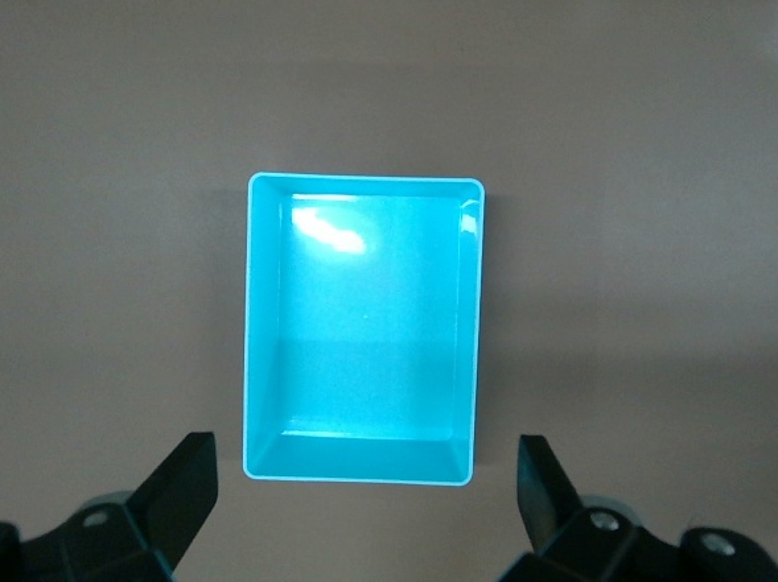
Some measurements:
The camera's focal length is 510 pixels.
Q: I need to center on the blue container at [264, 331]. Shift left or right?
A: left
Q: After going 23 inches forward, am I still short of the blue container at [264, 331]?
A: no
